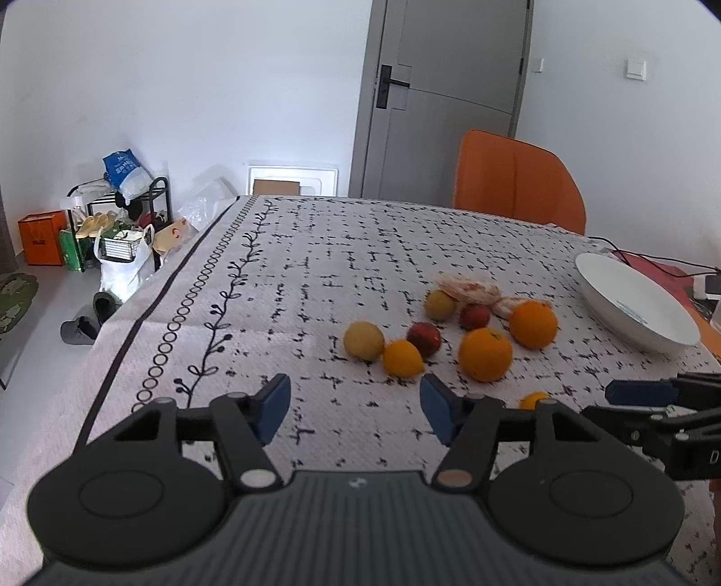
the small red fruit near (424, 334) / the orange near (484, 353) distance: 4.1 centimeters
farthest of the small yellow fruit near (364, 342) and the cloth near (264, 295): The cloth
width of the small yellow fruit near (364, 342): 2.6 centimeters
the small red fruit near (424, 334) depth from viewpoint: 21.6 centimeters
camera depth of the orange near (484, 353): 19.8 centimeters
